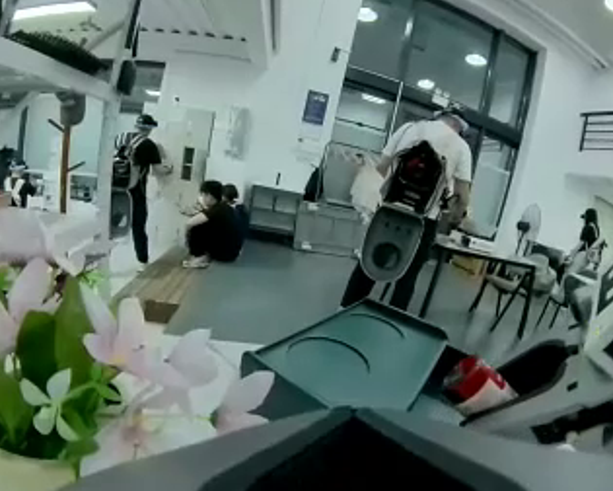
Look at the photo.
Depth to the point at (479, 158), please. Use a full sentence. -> The distance from the camera to the point at (479, 158) comes out to 4.56 meters.
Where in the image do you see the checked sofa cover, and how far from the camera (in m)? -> I don't see the checked sofa cover anywhere in the frame.
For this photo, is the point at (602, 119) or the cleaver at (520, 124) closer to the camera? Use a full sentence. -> I don't see the cleaver anywhere in the frame.
